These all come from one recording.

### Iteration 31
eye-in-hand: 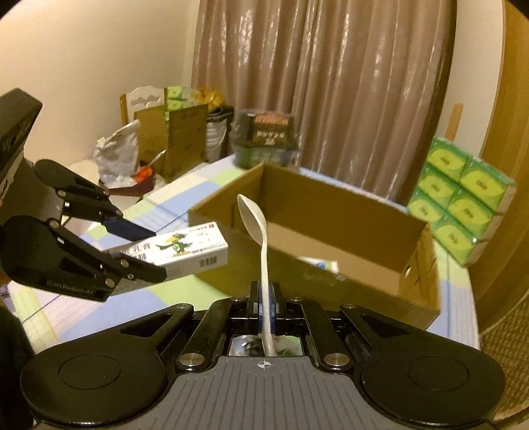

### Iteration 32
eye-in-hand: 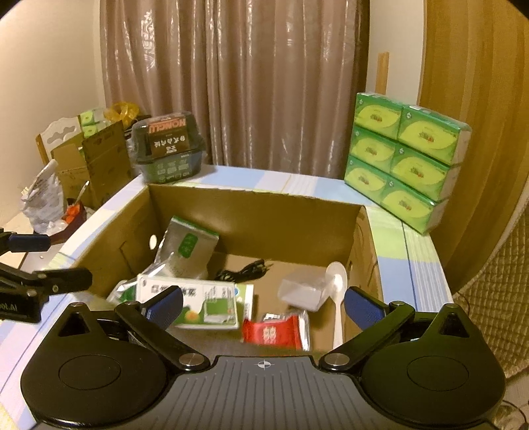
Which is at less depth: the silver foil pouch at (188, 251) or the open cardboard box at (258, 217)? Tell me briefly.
The silver foil pouch is closer.
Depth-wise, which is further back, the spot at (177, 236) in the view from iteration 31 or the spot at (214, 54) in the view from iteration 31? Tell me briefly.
The spot at (214, 54) in the view from iteration 31.
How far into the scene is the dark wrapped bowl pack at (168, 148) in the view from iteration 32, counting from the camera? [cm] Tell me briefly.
Depth: 55.4 cm.
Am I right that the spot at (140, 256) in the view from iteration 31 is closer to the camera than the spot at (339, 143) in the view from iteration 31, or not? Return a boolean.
True
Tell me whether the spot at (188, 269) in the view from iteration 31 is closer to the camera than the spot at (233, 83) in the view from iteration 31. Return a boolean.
True
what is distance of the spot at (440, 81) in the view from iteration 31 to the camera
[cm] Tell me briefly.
I'd say 92.4 cm.
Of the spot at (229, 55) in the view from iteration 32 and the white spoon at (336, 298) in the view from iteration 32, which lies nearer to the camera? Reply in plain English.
The white spoon at (336, 298) in the view from iteration 32, I think.
